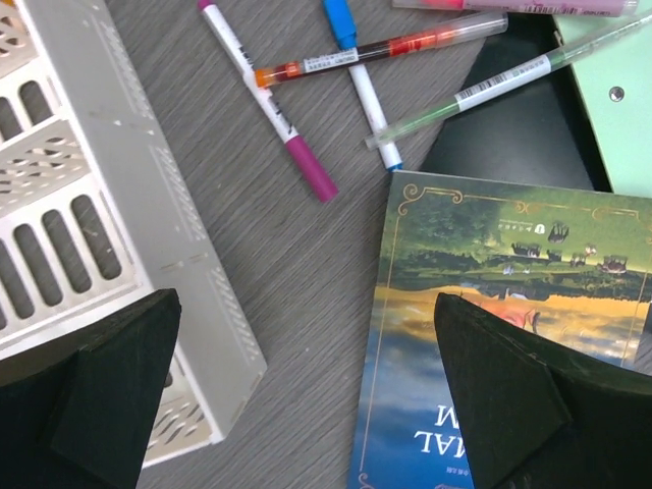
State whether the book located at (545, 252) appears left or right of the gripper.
Right.
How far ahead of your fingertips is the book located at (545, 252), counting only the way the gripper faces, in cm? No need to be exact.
7 centimeters.
